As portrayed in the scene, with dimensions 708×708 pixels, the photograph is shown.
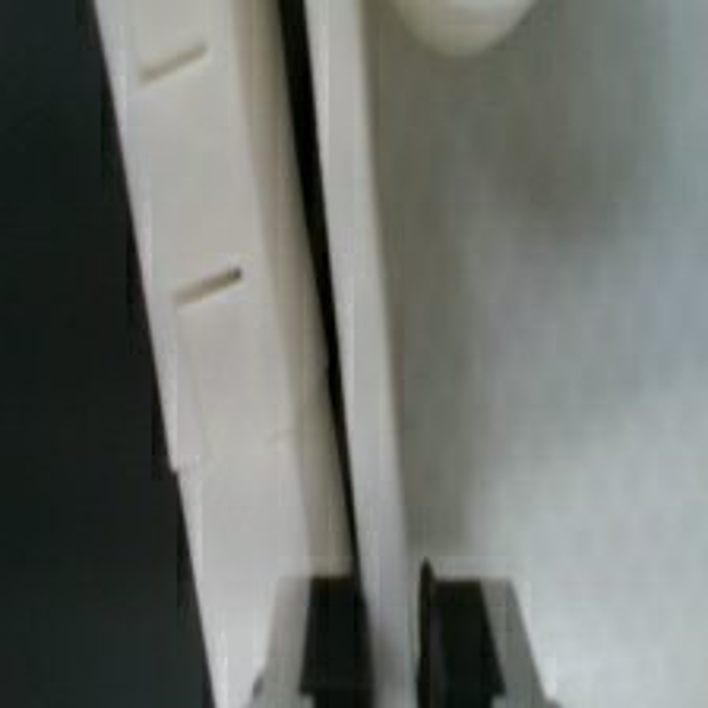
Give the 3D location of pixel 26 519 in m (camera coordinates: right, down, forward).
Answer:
(-0.079, 0.023, 0.119)

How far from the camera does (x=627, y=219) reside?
0.250ft

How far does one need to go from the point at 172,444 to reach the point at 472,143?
2.19 inches

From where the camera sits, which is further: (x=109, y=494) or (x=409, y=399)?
(x=109, y=494)

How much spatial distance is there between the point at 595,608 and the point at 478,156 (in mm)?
46

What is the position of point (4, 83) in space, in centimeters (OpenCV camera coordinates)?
(-7.7, -3.2, 10.8)

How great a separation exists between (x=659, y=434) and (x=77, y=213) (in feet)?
0.377

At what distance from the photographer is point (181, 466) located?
0.083 m

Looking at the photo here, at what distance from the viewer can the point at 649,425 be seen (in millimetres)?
79

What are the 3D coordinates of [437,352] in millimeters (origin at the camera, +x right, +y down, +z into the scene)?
(13, 0, 81)

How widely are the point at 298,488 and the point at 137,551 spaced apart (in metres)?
0.055

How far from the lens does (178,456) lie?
8.3cm

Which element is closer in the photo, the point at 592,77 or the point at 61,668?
the point at 592,77

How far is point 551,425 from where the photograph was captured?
8.1 centimetres

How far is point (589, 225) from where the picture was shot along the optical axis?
0.077 metres

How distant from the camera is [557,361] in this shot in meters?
0.080

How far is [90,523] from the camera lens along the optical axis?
116 mm

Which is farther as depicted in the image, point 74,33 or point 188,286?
point 74,33

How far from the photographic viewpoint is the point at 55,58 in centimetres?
10.6

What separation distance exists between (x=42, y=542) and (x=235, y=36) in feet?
0.289

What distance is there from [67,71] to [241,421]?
63mm
